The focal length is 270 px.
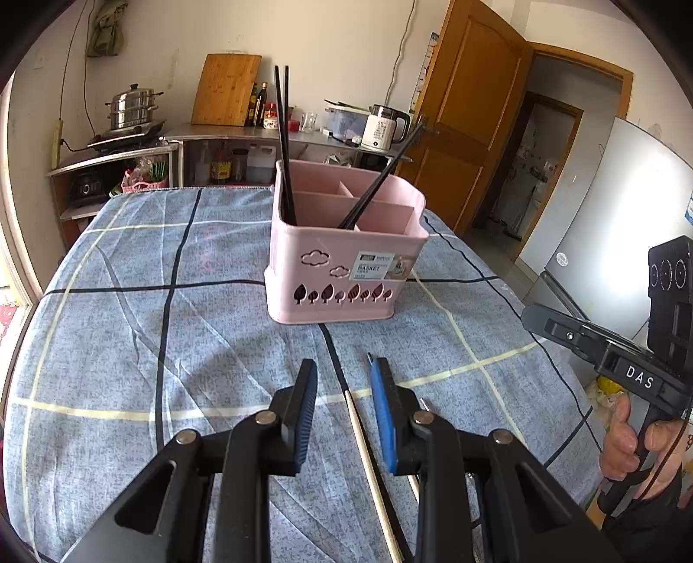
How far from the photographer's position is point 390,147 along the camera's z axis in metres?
1.175

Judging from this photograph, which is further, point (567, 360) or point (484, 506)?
point (567, 360)

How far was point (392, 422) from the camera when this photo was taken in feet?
0.256

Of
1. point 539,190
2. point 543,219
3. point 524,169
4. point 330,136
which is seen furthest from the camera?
point 539,190

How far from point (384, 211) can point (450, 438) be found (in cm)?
23.6

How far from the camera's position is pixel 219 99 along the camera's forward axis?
3.251 ft

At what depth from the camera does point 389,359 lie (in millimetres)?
262

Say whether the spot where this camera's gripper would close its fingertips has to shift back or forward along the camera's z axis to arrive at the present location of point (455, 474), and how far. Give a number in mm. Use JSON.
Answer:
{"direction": "back", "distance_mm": 78}

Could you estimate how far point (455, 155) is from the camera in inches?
53.90

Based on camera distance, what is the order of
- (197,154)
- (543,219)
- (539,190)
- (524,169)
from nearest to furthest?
(197,154) → (543,219) → (524,169) → (539,190)

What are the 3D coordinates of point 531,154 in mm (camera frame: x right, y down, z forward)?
(2591, -1969, 2579)

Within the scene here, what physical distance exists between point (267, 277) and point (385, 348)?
159 mm

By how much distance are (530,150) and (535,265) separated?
5.711 ft

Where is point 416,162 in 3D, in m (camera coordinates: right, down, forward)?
(0.424, -0.774, 1.344)

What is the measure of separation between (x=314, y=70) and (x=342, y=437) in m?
1.656

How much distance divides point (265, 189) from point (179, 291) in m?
0.333

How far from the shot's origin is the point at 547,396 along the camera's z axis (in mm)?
262

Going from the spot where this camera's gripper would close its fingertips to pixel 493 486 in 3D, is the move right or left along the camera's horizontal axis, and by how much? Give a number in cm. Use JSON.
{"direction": "right", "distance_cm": 4.1}

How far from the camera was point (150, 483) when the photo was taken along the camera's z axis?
0.044 meters

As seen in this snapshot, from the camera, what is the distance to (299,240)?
0.209 m

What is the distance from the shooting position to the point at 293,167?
24.5cm

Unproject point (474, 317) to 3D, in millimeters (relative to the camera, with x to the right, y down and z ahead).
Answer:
(183, 27, 340)

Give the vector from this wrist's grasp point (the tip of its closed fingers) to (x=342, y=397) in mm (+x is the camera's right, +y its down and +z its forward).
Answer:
(0, 51, 87)

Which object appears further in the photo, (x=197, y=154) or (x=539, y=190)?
(x=539, y=190)

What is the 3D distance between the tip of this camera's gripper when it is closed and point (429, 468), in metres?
0.078

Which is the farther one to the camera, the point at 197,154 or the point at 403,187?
the point at 197,154

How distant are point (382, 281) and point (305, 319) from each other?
88mm
